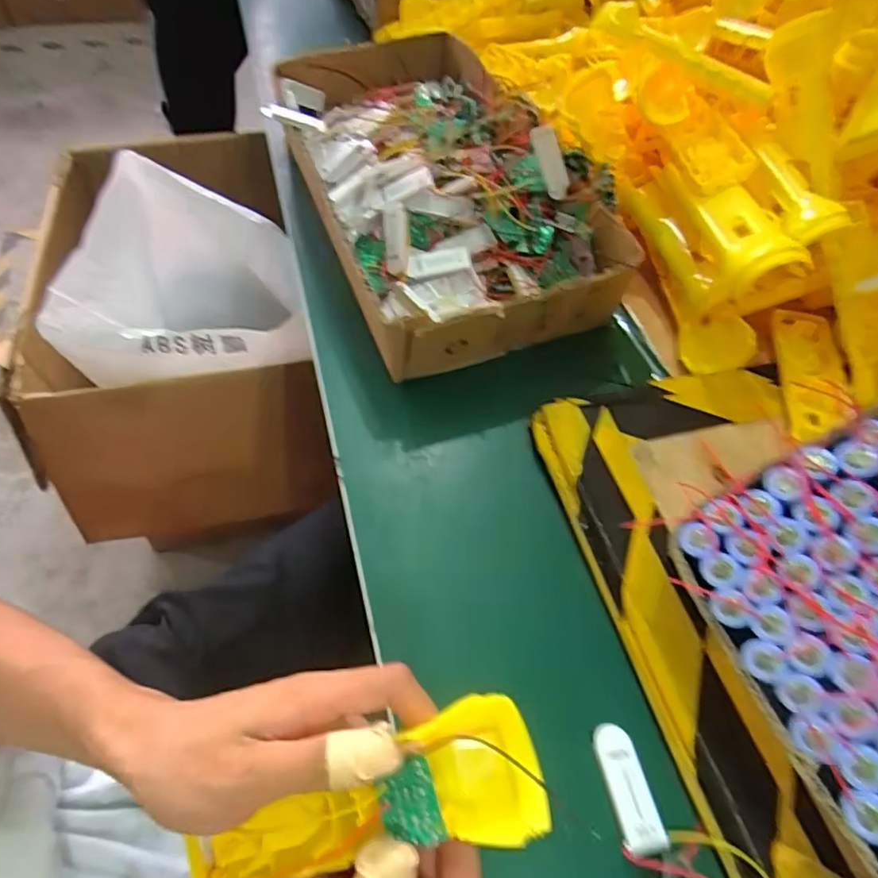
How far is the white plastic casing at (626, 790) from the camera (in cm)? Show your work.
Endpoints: (606, 723), (651, 856)
Real size: about 7.7 cm
Size in the image = sqrt((651 - 606)^2 + (856 - 723)^2) = 140 px
Focal length: about 550 px
Distance from the camera = focal length * real size / size in the image = 550 * 7.7 / 140 = 30.2 cm
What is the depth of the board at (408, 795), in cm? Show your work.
Endpoints: (408, 755), (433, 846)
Real size: about 3.8 cm
Size in the image = sqrt((433 - 408)^2 + (846 - 755)^2) = 94 px
Distance from the camera = focal length * real size / size in the image = 550 * 3.8 / 94 = 22.2 cm
